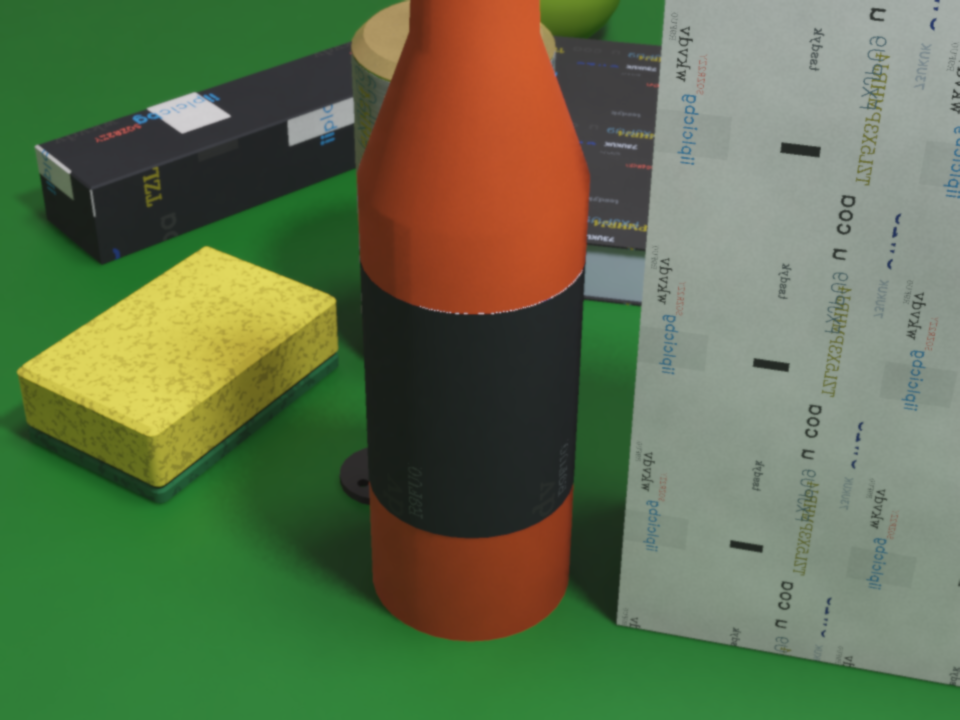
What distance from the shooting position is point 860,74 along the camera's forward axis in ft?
1.224

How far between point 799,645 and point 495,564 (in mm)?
91

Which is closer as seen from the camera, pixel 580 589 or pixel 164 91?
pixel 580 589

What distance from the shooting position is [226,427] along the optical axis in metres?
0.545

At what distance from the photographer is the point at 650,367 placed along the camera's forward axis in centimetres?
43.3

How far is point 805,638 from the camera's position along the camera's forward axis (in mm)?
473

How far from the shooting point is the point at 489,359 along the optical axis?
42.4 cm

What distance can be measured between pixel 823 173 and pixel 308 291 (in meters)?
0.236

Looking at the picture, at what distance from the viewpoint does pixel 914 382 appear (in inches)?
16.36

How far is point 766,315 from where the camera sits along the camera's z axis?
415 millimetres

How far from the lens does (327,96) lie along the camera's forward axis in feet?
2.260

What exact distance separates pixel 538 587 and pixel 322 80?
11.77 inches

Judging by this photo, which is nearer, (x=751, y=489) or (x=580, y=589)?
(x=751, y=489)

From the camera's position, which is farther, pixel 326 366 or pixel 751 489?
pixel 326 366

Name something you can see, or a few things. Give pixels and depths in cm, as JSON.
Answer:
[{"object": "sponge", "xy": [180, 372], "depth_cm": 53.8}]

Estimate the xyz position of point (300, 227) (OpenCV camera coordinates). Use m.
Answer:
(-0.073, -0.054, 0.671)

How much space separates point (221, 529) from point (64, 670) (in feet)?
0.233

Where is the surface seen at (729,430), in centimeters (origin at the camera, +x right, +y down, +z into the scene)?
(6.6, 1.9, 43.8)
